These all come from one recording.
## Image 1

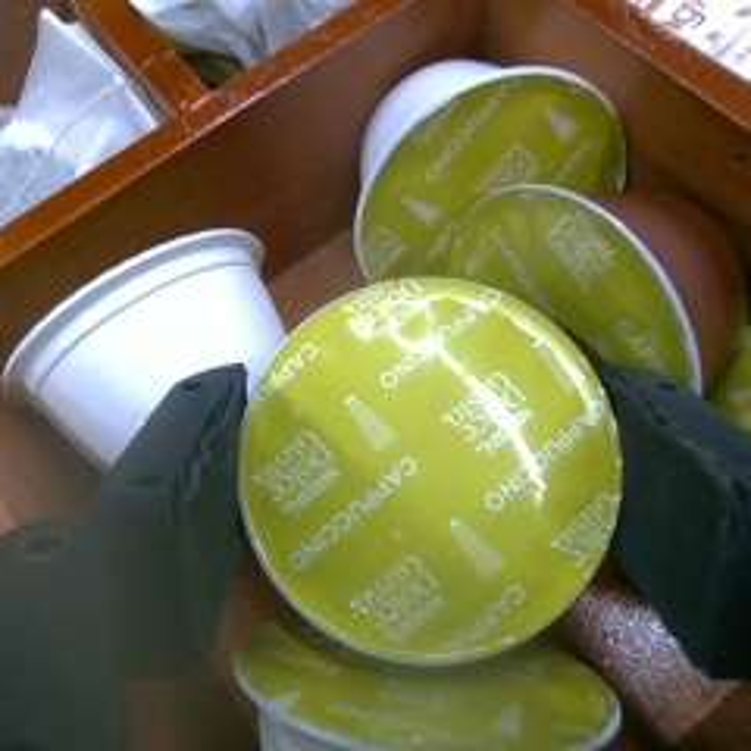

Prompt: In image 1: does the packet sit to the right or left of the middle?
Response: Left.

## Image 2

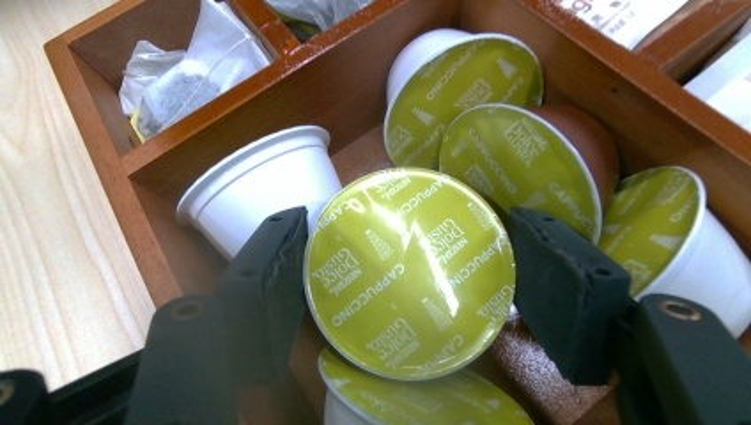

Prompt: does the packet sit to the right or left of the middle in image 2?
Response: Left.

